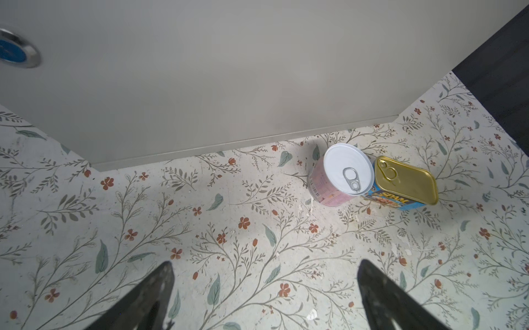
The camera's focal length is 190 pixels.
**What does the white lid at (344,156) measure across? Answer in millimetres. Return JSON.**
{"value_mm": 76}

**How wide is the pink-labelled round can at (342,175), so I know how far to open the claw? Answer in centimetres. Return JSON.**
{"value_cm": 9.3}

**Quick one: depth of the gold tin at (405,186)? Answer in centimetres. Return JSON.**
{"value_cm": 27.8}

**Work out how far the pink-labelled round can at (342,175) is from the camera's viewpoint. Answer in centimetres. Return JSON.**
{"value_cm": 25.3}

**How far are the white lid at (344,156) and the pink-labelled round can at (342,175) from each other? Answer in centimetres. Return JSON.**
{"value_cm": 3.0}

